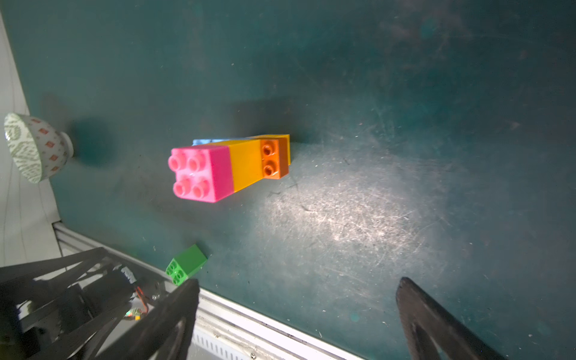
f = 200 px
Jaw opening for the green brick at [184, 265]? (in cm) Answer in JSON.
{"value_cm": 3.6}
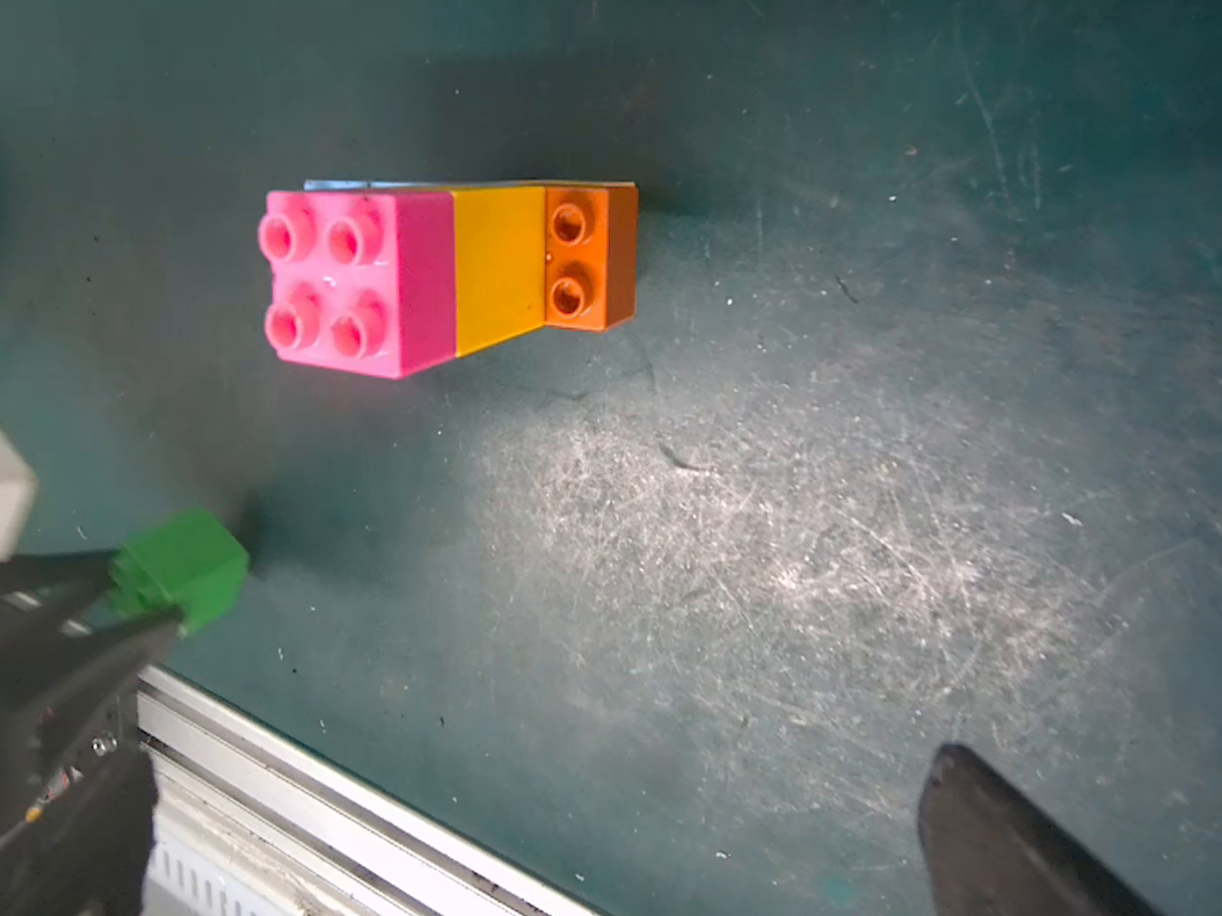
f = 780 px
Jaw opening for the square pink plastic brick at [356, 249]? (in cm) Answer in JSON.
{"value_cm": 3.6}
